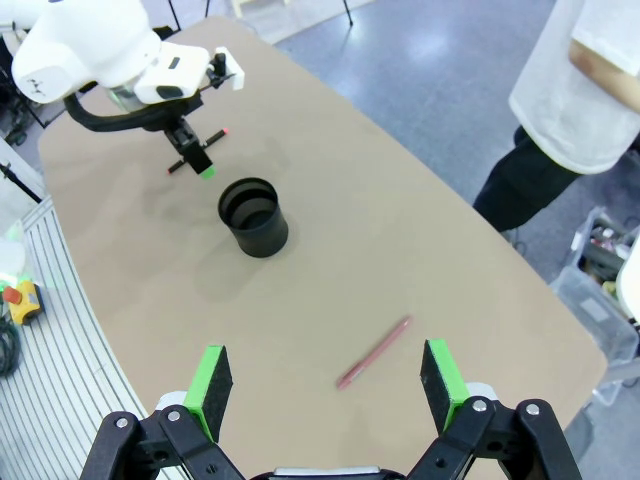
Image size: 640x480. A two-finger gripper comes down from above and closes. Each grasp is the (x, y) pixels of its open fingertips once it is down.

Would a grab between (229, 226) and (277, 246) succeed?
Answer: Yes

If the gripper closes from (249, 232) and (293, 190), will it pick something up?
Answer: No

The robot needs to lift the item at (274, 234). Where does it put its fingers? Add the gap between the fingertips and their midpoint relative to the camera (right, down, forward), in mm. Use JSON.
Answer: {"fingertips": [[231, 244], [290, 223]], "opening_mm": 87, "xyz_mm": [-81, -23, 495]}

